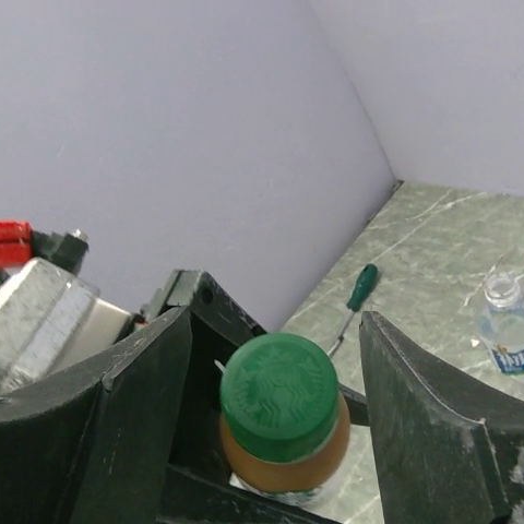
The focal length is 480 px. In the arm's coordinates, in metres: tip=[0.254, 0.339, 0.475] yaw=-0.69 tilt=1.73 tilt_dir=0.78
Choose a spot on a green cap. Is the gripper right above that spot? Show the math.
Green cap: pixel (277, 392)
Where the gripper would land: (341, 395)
Error right in the picture ≈ -0.012 m
Error up in the picture ≈ -0.010 m
Picture right, in the arm's axes = (cos(yaw), sin(yaw)) = (cos(-0.69), sin(-0.69)) = (0.771, -0.637)
Picture up, in the arm's axes = (-sin(yaw), cos(yaw)) = (0.637, 0.771)
Move = error right × picture right + error up × picture up = -0.012 × (0.771, -0.637) + (-0.010) × (0.637, 0.771) = (-0.016, 0.000) m
New position = tip + move = (0.254, 0.339) + (-0.016, 0.000) = (0.238, 0.339) m
Distance to move = √((-0.016)² + 0.000²) = 0.016 m
Lined up (within 0.02 m)? 0.016 < 0.02, so yes
